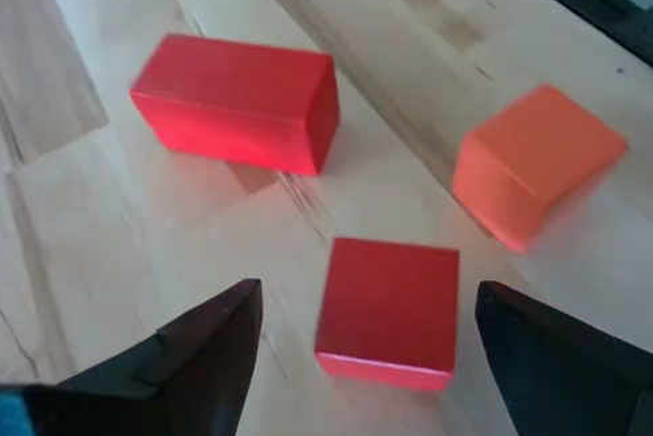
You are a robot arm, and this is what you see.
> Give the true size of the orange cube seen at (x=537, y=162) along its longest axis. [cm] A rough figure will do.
4
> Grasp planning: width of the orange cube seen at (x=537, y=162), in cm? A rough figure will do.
3
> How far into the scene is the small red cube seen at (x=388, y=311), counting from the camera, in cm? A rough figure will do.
10
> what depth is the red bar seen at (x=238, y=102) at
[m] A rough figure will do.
0.13
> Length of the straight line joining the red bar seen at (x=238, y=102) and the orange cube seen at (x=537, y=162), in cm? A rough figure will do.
9
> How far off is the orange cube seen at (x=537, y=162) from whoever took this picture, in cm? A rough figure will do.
11
